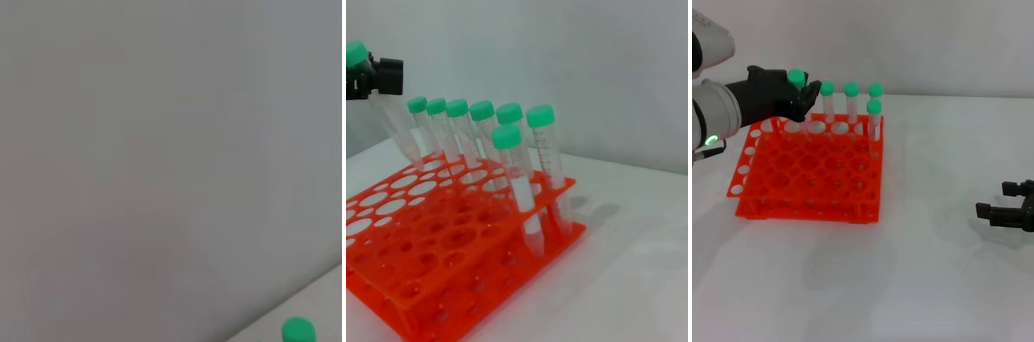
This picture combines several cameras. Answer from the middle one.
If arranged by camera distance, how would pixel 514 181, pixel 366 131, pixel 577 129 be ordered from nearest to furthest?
pixel 514 181 → pixel 577 129 → pixel 366 131

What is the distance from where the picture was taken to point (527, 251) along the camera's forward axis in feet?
1.273

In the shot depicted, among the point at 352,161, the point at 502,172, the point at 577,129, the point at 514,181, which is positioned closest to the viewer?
the point at 514,181

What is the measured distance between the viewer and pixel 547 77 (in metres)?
0.543

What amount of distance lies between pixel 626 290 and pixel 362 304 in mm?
222

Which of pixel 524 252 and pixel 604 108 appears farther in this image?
pixel 604 108

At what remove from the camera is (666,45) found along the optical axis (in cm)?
42.9

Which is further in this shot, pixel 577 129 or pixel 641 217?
pixel 577 129

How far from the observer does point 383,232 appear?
388mm

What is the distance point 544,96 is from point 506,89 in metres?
0.064

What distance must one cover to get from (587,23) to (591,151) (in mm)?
151

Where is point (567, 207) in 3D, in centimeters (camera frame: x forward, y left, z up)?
(39.6, -4.4, -3.2)

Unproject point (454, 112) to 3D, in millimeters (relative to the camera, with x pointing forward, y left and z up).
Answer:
(429, 58, 55)

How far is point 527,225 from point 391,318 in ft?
0.426

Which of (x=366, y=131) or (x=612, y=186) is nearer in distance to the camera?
(x=612, y=186)

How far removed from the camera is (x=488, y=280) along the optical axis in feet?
1.202

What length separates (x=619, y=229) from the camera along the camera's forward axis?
0.408 m

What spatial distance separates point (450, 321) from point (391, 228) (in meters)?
0.099

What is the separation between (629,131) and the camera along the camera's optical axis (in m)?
0.501

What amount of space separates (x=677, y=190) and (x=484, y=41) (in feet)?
0.989

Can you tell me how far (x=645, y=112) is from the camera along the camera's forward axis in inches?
18.78

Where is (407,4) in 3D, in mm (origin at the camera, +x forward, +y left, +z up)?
(653, 155, 237)

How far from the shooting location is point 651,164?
0.502 metres
